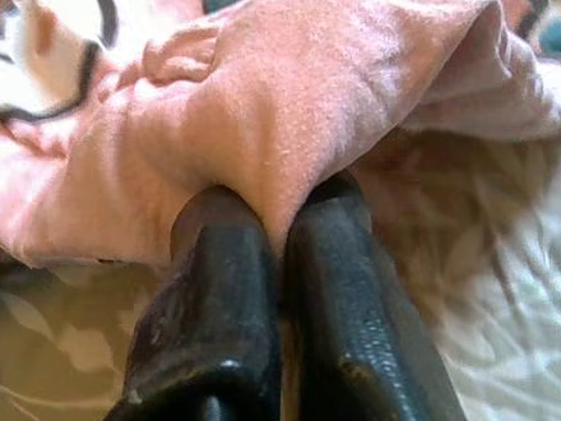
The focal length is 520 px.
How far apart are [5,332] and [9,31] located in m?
0.183

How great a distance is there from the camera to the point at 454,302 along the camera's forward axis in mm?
243

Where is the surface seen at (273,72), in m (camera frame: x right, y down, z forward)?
(-0.001, -0.022, 0.082)

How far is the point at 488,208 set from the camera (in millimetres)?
265

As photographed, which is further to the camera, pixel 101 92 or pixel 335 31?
pixel 101 92

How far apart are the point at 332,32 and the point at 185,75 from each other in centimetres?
4.9

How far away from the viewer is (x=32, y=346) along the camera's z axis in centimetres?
27.8

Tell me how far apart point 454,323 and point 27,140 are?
0.801ft

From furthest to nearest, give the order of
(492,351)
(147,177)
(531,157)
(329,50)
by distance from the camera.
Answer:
(531,157)
(492,351)
(147,177)
(329,50)

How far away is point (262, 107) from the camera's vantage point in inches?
3.10

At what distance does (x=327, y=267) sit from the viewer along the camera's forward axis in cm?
6.2

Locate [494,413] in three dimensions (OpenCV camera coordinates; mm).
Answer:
(92, 88, 219)

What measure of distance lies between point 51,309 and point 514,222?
256 millimetres

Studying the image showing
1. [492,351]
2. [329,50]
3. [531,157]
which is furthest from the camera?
[531,157]

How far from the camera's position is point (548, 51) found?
281 millimetres

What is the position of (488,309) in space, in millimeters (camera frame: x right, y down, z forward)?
(98, 47, 241)

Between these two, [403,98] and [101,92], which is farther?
[101,92]

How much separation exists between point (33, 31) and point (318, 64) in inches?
11.08

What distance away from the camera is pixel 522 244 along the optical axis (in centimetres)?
25.6

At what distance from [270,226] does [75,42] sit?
272mm

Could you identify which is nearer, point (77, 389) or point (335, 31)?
point (335, 31)

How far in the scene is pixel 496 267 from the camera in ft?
0.822

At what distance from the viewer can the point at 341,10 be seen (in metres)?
0.086
